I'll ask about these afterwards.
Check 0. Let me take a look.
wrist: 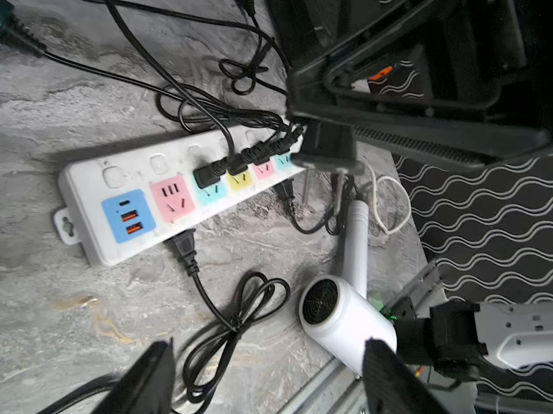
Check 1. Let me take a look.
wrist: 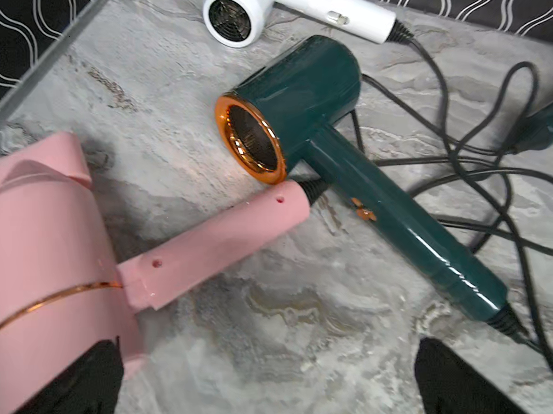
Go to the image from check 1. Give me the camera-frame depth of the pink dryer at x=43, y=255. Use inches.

6.6

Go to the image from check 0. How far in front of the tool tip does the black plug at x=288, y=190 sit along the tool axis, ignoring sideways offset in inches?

11.8

